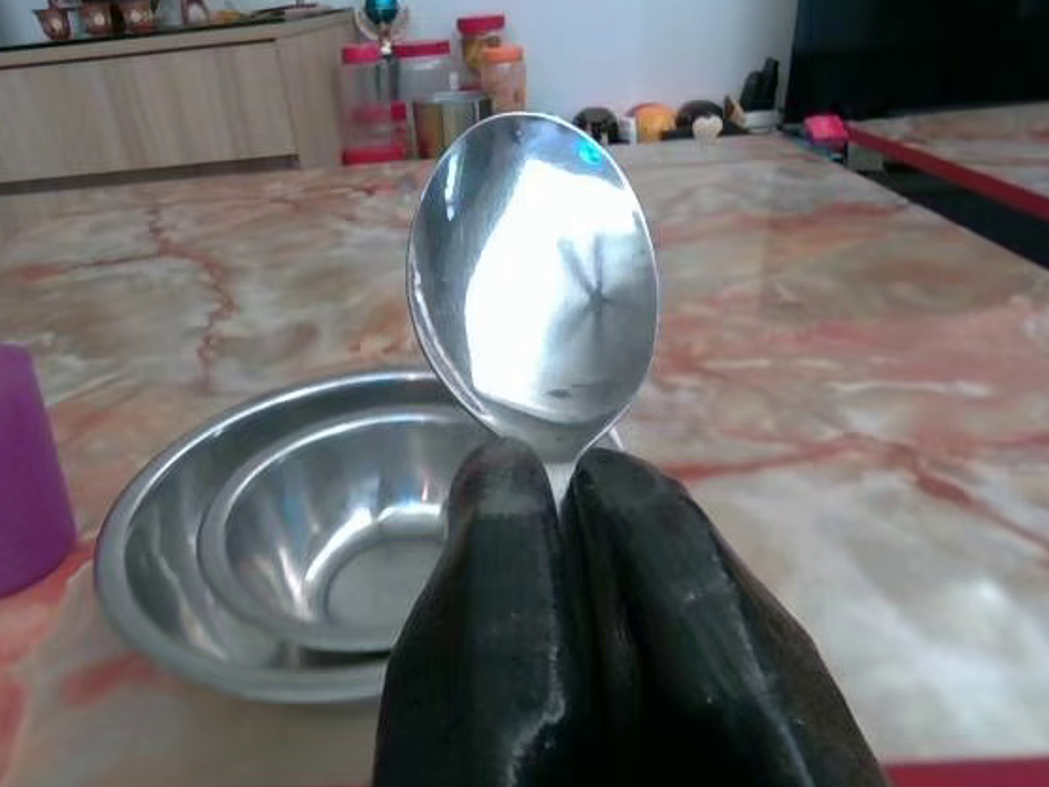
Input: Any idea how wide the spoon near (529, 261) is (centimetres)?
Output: 4.6
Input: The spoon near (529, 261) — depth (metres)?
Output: 0.117
